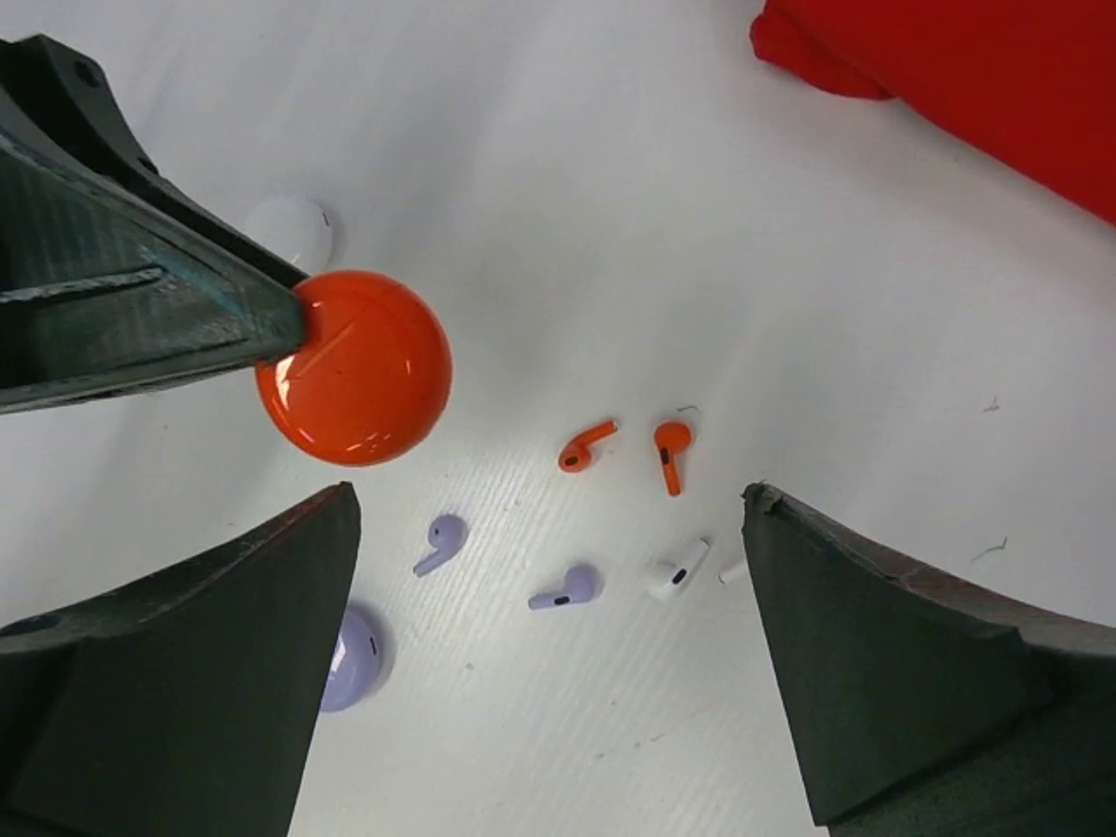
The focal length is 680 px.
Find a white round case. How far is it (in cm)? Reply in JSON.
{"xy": [293, 227], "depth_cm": 34.7}
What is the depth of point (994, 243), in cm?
28.5
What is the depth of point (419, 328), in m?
0.162
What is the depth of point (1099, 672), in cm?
5.3
